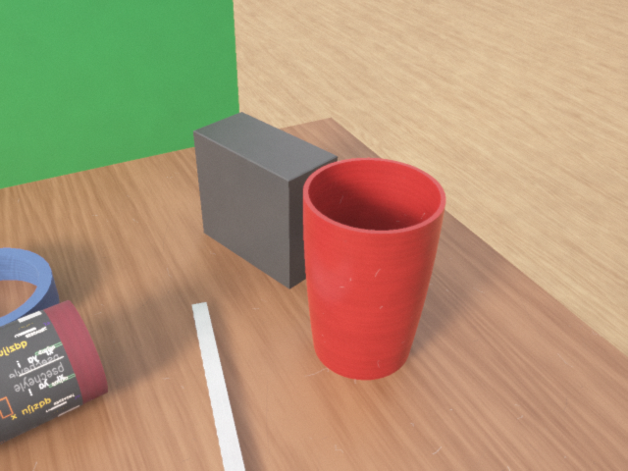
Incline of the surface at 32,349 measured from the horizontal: 27°
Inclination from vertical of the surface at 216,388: 90°
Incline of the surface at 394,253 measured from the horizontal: 89°
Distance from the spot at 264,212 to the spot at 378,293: 13 cm
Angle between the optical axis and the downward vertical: 54°
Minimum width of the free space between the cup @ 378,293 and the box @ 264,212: 3 cm
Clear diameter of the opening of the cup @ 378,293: 7 cm
